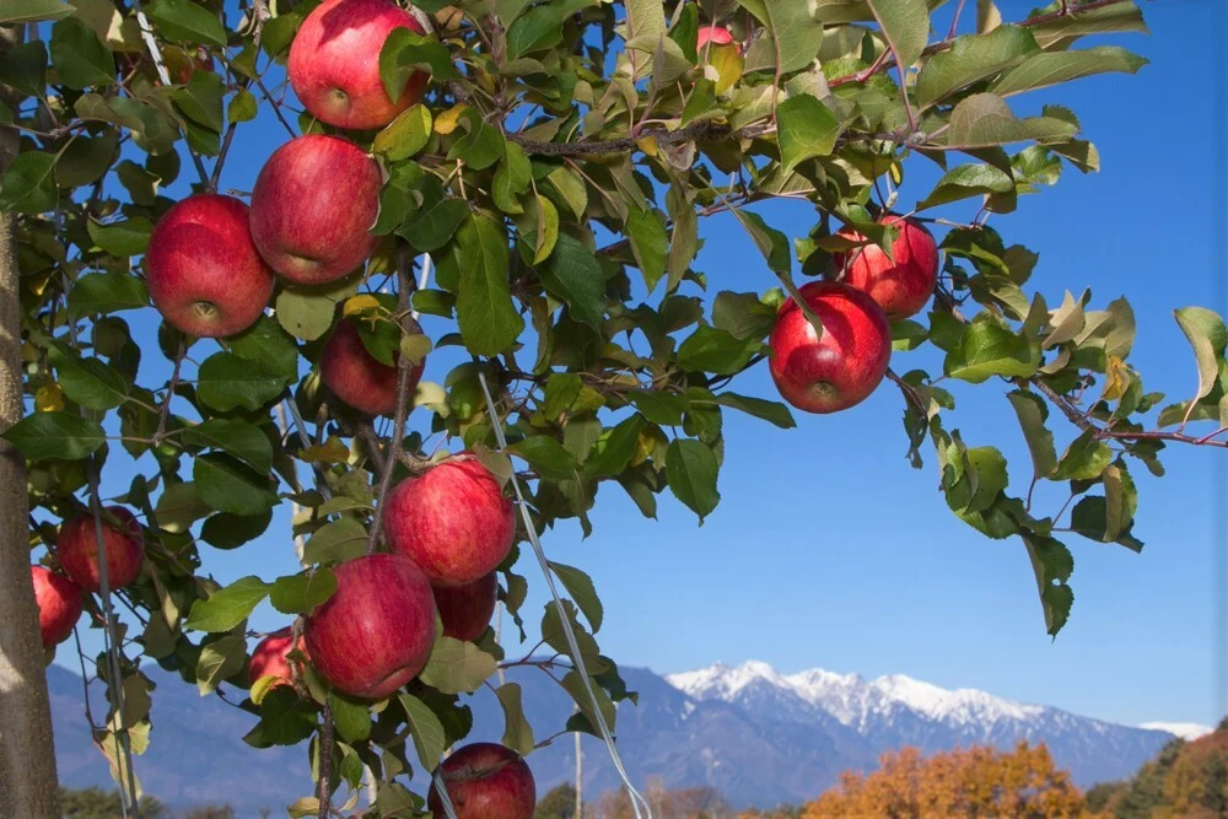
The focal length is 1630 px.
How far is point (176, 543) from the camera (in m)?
1.339
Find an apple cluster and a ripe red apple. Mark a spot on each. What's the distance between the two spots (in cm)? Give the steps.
Apple cluster: pixel (852, 319), depth: about 107.3 cm
Ripe red apple: pixel (316, 209), depth: about 97.3 cm
Gap across the image: about 34.0 cm
Depth gap = 107.3 - 97.3 = 10.0 cm
Distance = sqrt(gap across the image^2 + depth gap^2) = sqrt(34.0^2 + 10.0^2) = 35.4 cm
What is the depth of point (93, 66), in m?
1.040
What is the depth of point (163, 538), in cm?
132.4
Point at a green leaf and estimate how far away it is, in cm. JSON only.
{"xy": [1066, 68], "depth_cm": 87.9}
